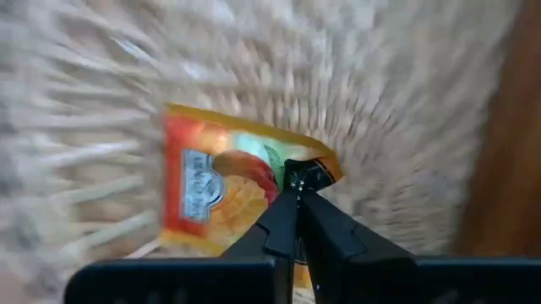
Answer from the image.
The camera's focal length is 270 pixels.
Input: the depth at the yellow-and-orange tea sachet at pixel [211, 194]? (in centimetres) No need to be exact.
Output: 12
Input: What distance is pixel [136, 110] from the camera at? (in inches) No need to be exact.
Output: 5
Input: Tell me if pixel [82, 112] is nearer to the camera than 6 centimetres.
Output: no
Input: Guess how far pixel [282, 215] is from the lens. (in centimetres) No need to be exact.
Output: 8
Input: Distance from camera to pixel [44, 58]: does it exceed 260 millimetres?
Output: no
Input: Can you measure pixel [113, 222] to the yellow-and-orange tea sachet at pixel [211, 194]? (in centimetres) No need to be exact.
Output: 5
